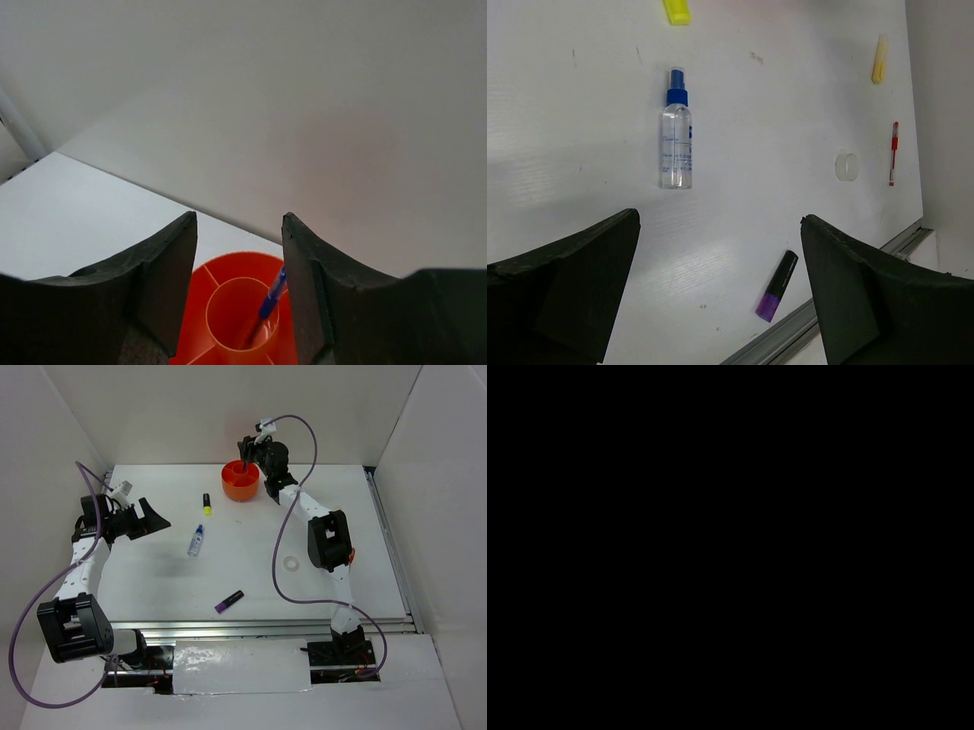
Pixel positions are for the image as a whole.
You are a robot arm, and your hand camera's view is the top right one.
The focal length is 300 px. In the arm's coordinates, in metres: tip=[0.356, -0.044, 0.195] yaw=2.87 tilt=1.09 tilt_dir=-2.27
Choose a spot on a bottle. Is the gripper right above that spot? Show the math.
Bottle: pixel (677, 148)
Going straight down, the gripper lands at: (609, 210)
Gap right in the picture: about 0.058 m
Gap up in the picture: about 0.064 m
Picture right, in the arm's axes = (cos(yaw), sin(yaw)) = (cos(2.87), sin(2.87)) = (-0.963, 0.268)
Picture up, in the arm's axes = (-sin(yaw), cos(yaw)) = (-0.268, -0.963)
Move = gap right * picture right + gap up * picture up = 0.058 * (-0.963, 0.268) + 0.064 * (-0.268, -0.963) = (-0.073, -0.046) m
Target = tip + move = (0.356, -0.044) + (-0.073, -0.046) = (0.283, -0.090) m
Distance to move = sqrt((-0.073)^2 + (-0.046)^2) = 0.086 m
Lined up (within 0.02 m)? 0.086 >= 0.02, so no
